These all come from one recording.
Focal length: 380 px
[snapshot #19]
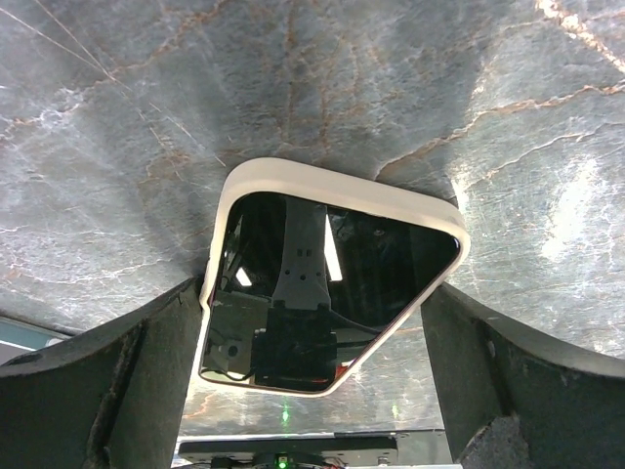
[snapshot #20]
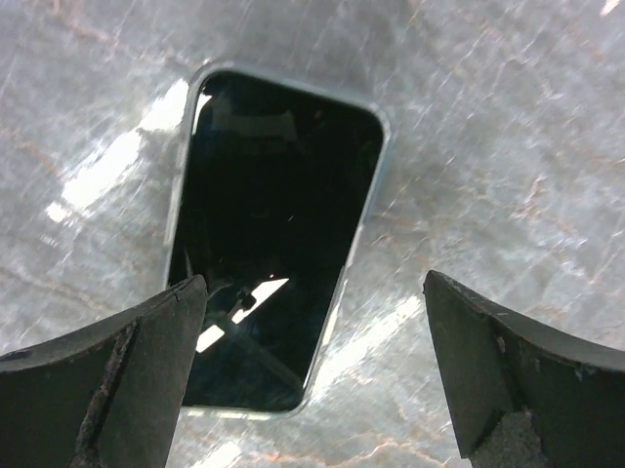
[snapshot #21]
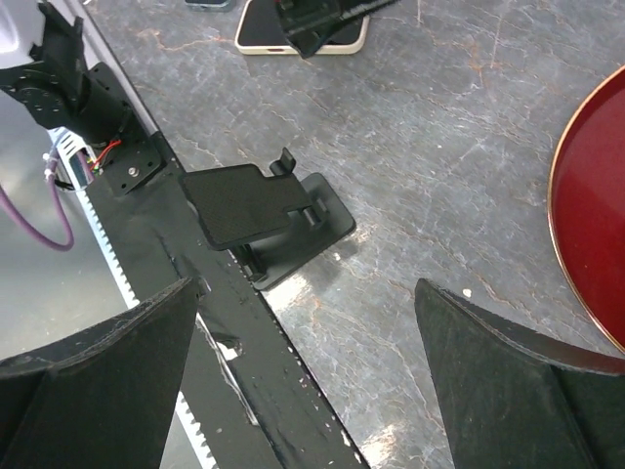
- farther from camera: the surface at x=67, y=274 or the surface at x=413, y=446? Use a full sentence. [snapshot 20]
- Comparing how far the surface at x=67, y=274 and the surface at x=413, y=446 are from the camera, the farther is the surface at x=413, y=446.
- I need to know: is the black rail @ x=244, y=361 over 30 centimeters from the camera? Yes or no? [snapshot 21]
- yes
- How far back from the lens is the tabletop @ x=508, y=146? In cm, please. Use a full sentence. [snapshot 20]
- The distance between the lens and the tabletop @ x=508, y=146 is 16.9 centimeters.
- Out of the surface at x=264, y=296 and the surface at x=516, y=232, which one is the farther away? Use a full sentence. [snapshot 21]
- Of the surface at x=264, y=296 and the surface at x=516, y=232, the one farther from the camera is the surface at x=264, y=296.
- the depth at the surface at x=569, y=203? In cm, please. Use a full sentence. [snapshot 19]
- The surface at x=569, y=203 sits 11.6 centimeters from the camera.
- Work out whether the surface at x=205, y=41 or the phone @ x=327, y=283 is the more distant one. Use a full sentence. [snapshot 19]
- Depth comparison of the surface at x=205, y=41 and the phone @ x=327, y=283: the farther is the phone @ x=327, y=283.
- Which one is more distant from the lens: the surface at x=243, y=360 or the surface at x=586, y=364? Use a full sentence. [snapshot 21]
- Between the surface at x=243, y=360 and the surface at x=586, y=364, the one lying at greater depth is the surface at x=243, y=360.
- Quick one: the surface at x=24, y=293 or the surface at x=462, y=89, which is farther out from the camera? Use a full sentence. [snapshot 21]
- Of the surface at x=462, y=89 and the surface at x=24, y=293, the more remote from the camera is the surface at x=24, y=293.
